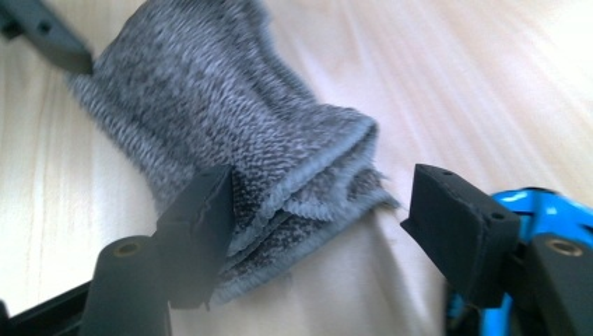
Input: What distance is the cloth at (210, 90) from the camera at, in centimeters? Roughly is fine.
Output: 12
Input: Is the car at (539, 210) less than 30 cm away from where the picture was taken?
Output: Yes
Input: Camera distance of the spot at pixel (472, 318), in centimeters? Roughly is fine.
Output: 10
